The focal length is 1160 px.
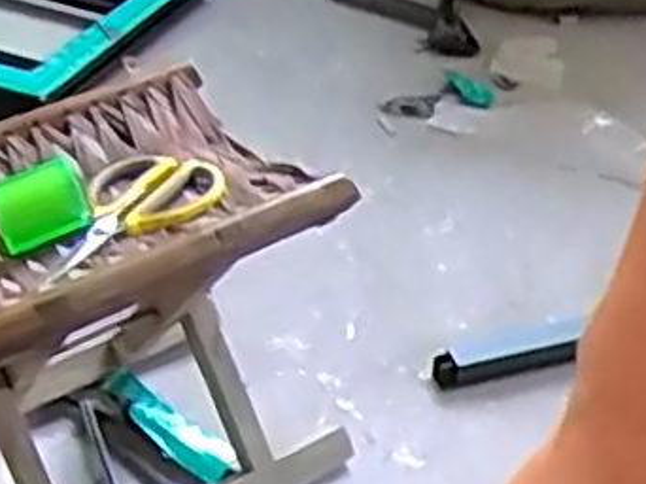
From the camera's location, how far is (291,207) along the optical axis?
762 millimetres

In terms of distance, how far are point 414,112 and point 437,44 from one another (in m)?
0.172

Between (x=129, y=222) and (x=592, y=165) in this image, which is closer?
(x=129, y=222)

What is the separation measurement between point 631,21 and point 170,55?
25.70 inches

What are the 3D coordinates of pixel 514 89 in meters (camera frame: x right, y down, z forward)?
(0.249, -0.198, 1.517)

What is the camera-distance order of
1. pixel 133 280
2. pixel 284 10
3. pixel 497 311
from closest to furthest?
pixel 133 280
pixel 497 311
pixel 284 10

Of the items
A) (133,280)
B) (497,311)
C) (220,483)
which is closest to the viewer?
(133,280)

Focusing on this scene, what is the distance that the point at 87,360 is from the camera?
995mm

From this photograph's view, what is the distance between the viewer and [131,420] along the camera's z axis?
97.6 cm

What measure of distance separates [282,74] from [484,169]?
30.0cm

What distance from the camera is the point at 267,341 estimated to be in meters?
1.069

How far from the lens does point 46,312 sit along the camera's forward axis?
67.5cm

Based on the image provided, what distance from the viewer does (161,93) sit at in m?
0.883

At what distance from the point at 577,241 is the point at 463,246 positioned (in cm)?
12.3

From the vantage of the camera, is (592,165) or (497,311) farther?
(592,165)

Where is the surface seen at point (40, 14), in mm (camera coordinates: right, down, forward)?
(-383, -309, 1568)

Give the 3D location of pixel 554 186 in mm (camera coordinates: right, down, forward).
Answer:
(262, -63, 1321)

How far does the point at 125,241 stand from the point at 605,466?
0.448 meters

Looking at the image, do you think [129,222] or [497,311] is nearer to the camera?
[129,222]

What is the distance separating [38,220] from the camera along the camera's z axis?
2.451ft

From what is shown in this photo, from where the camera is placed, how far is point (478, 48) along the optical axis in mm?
1581

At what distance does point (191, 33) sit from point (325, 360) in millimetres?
643

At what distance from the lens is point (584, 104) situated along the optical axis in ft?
4.879
